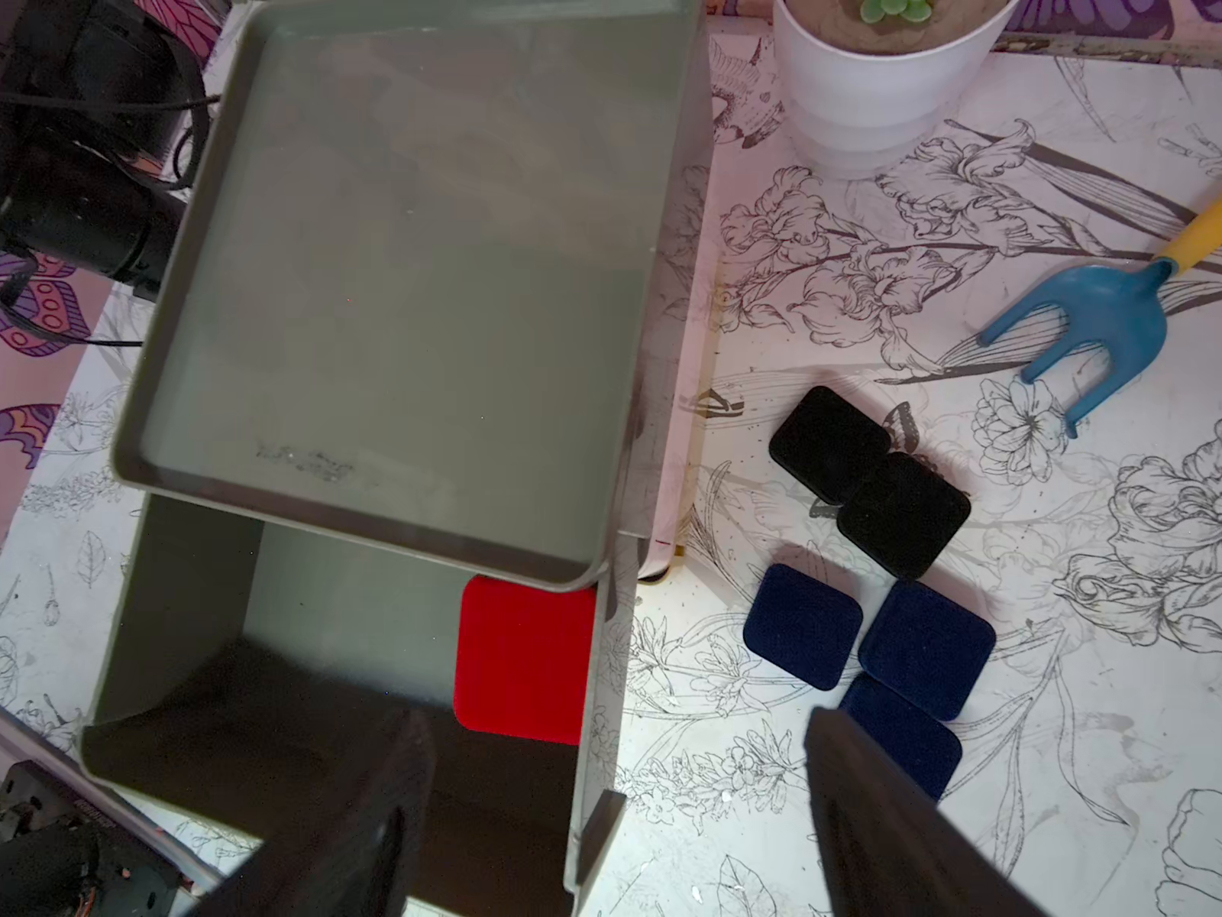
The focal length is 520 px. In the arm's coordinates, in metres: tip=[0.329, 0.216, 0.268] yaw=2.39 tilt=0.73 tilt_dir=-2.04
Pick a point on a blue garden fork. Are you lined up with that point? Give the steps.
Blue garden fork: pixel (1109, 300)
Spot straight below the gripper: (712, 630)
Gap right in the picture: about 0.241 m
Gap up in the picture: about 0.183 m
Picture right, in the arm's axes = (cos(yaw), sin(yaw)) = (cos(2.39), sin(2.39)) = (-0.731, 0.683)
Picture up, in the arm's axes = (-sin(yaw), cos(yaw)) = (-0.683, -0.731)
Move = gap right * picture right + gap up * picture up = 0.241 * (-0.731, 0.683) + 0.183 * (-0.683, -0.731) = (-0.301, 0.031) m
New position = tip + move = (0.329, 0.216) + (-0.301, 0.031) = (0.028, 0.247) m
Distance to move = sqrt((-0.301)^2 + 0.031^2) = 0.303 m
Lined up (within 0.02 m)? 0.303 >= 0.02, so no
